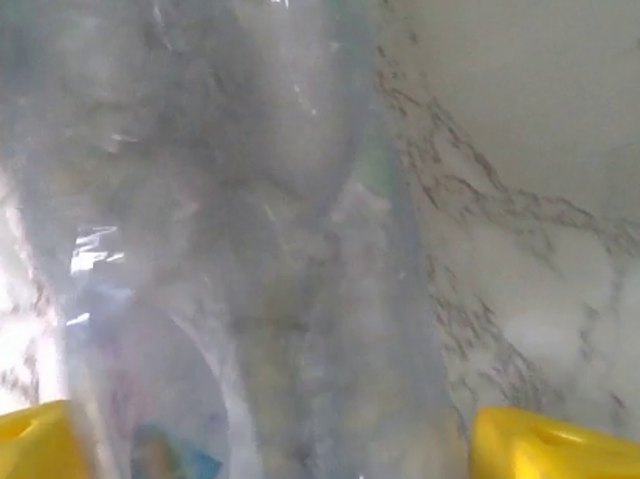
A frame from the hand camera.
Depth estimate for the spot at x=295, y=205, please. Report lengths in cm.
Answer: about 12.1 cm
how far away is the spot at x=611, y=244 from the camera in this shot
Report lengths in cm.
Answer: about 12.8 cm
Distance of the spot at x=467, y=205 from the lens in cm?
Answer: about 12.4 cm
Let me know the depth of the spot at x=332, y=222. Report lengths in cm.
Answer: about 12.2 cm
Would you say the spot at x=423, y=72 sits under 7.8 cm away from the camera? Return a boolean.
Answer: false
Judging from the image, how far is the spot at x=121, y=64 from the spot at x=423, y=72 in cm?
Answer: about 6.0 cm
5 cm — is the spot at x=121, y=64 closer than that to the camera? Return a boolean.
Answer: false
